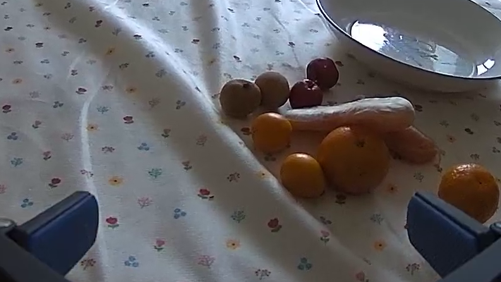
the small orange at (301, 174) width, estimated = 1.0 inches
straight-line distance the small orange at (301, 174) to the white plate at (420, 34) = 10.4 inches
depth order the small orange at (301, 174) vs the white plate at (420, 34) - farther = the white plate
